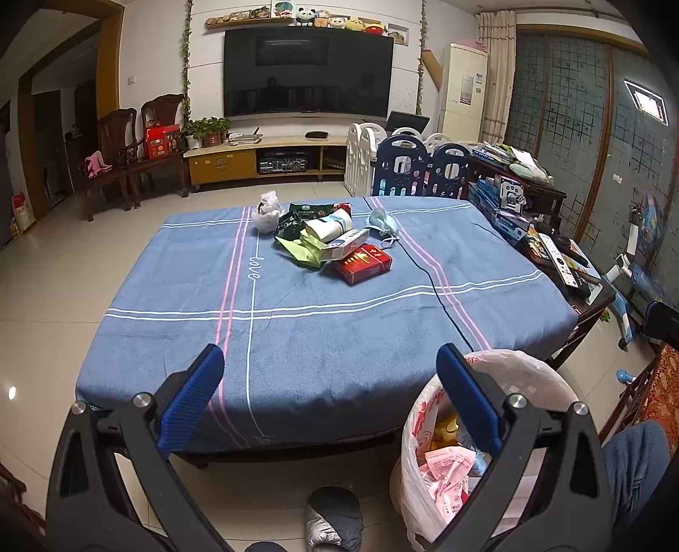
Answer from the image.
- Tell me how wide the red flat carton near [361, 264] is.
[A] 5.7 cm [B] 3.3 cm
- [A] 5.7 cm
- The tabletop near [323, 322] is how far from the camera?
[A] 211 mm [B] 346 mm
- [B] 346 mm
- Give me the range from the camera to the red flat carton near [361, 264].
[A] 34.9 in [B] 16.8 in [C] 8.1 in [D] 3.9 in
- [B] 16.8 in
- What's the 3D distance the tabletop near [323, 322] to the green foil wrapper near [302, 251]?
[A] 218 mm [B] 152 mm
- [B] 152 mm
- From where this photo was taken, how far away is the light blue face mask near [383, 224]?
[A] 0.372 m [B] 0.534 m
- [B] 0.534 m
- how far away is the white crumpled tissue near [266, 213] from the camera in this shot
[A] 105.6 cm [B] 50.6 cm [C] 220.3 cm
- [B] 50.6 cm
